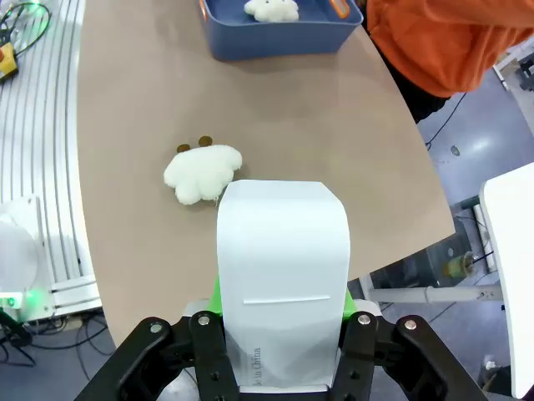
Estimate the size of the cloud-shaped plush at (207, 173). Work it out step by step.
Actual size ≈ 10.4 cm
Opposite edges: (164, 182), (240, 167)
Size in the image = √((240 - 164)² + (182 - 167)²) = 77 px
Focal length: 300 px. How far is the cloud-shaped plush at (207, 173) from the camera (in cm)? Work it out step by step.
Distance from the camera = focal length × actual size / size in the image = 300 × 10.4 / 77 = 40.5 cm
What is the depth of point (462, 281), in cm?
143.1
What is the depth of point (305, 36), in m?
0.455
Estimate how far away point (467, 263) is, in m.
0.895
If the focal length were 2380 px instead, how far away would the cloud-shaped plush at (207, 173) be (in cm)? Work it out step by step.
Distance from the camera = focal length × actual size / size in the image = 2380 × 10.4 / 77 = 321.5 cm
